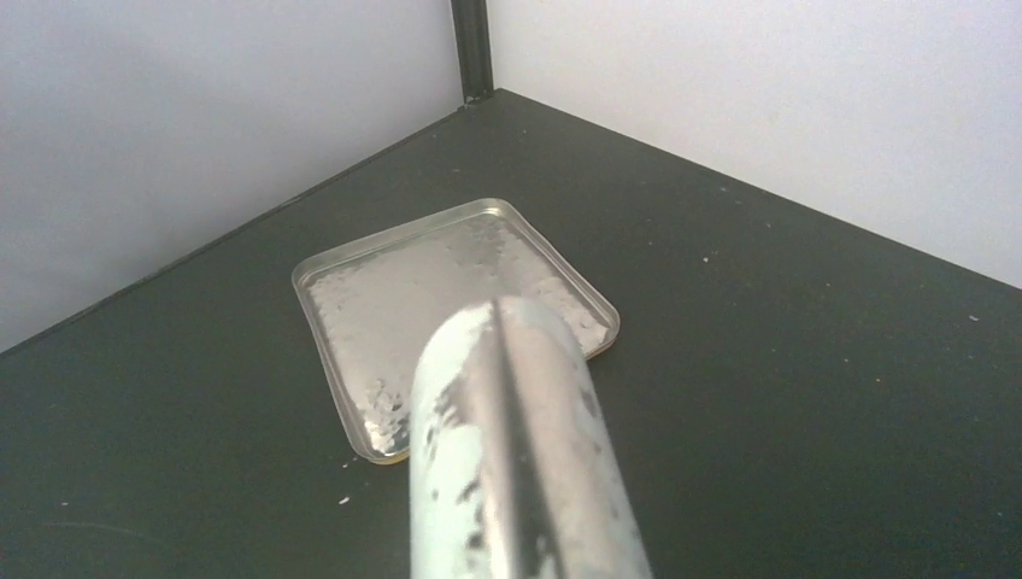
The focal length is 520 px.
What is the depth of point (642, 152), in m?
0.507
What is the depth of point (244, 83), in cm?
47.3
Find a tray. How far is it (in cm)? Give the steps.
Location: (381, 288)
Edges: (327, 373), (555, 250)
Span in the image = sqrt((555 - 327)**2 + (373 - 250)**2) = 259 px
Physical span ~ 18.6 cm
Depth = focal length * physical span / span in the image = 520 * 18.6 / 259 = 37.3 cm
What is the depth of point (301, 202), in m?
0.486
